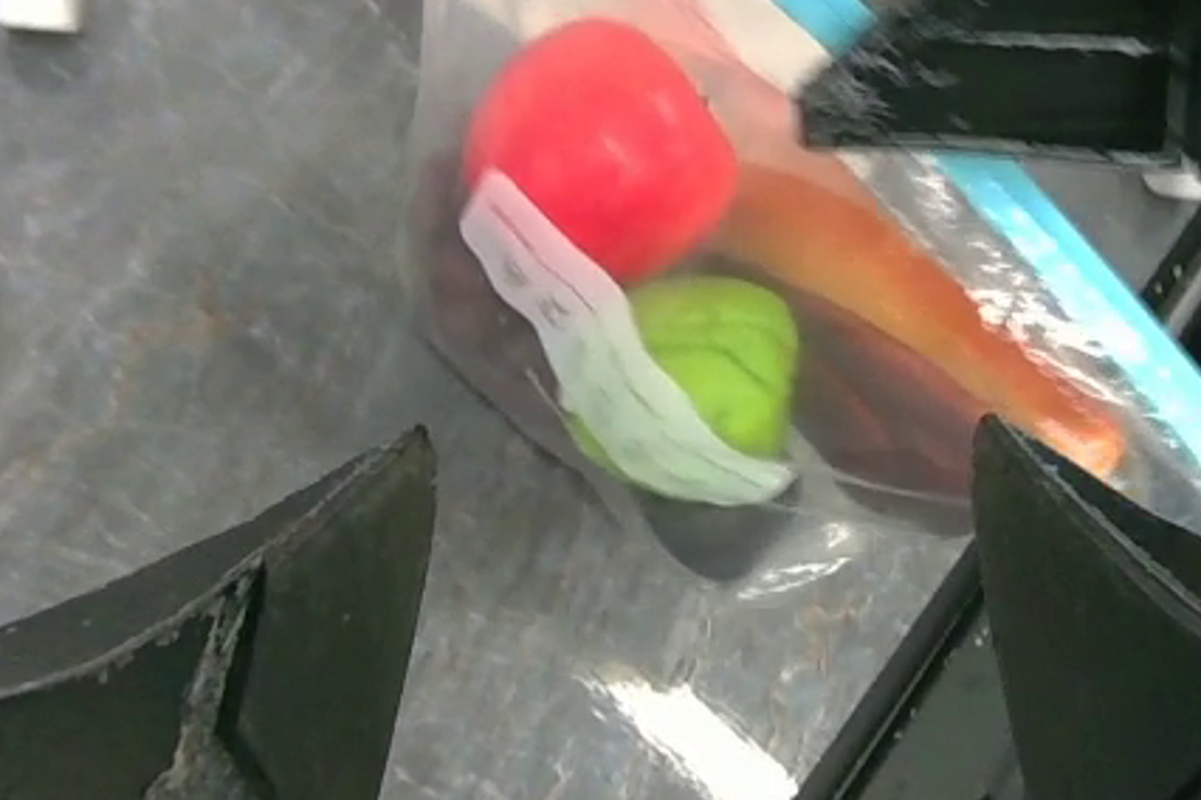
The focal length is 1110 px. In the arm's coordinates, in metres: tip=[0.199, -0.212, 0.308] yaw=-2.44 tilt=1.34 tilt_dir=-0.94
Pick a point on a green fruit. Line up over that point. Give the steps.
Green fruit: pixel (717, 336)
Going straight down, the gripper lands at: (462, 703)
Error right in the picture ~ 0.031 m
Error up in the picture ~ 0.060 m
Picture right, in the arm's axes = (cos(yaw), sin(yaw)) = (cos(-2.44), sin(-2.44)) = (-0.764, -0.645)
Picture up, in the arm's axes = (-sin(yaw), cos(yaw)) = (0.645, -0.764)
Move = error right * picture right + error up * picture up = 0.031 * (-0.764, -0.645) + 0.060 * (0.645, -0.764) = (0.015, -0.066) m
Goal = tip + move = (0.199, -0.212) + (0.015, -0.066) = (0.214, -0.278) m
Length of the move = sqrt(0.015**2 + (-0.066)**2) = 0.068 m
Lined up before moving (within 0.02 m)? 0.068 >= 0.02, so no
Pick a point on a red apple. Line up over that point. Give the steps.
Red apple: pixel (618, 167)
Going straight down, the gripper lands at: (462, 703)
Error right in the picture ~ 0.003 m
Error up in the picture ~ 0.094 m
Picture right, in the arm's axes = (cos(yaw), sin(yaw)) = (cos(-2.44), sin(-2.44)) = (-0.764, -0.645)
Picture up, in the arm's axes = (-sin(yaw), cos(yaw)) = (0.645, -0.764)
Move = error right * picture right + error up * picture up = 0.003 * (-0.764, -0.645) + 0.094 * (0.645, -0.764) = (0.058, -0.074) m
Goal = tip + move = (0.199, -0.212) + (0.058, -0.074) = (0.257, -0.286) m
Length of the move = sqrt(0.058**2 + (-0.074)**2) = 0.094 m
Lined up before moving (within 0.02 m)? 0.094 >= 0.02, so no
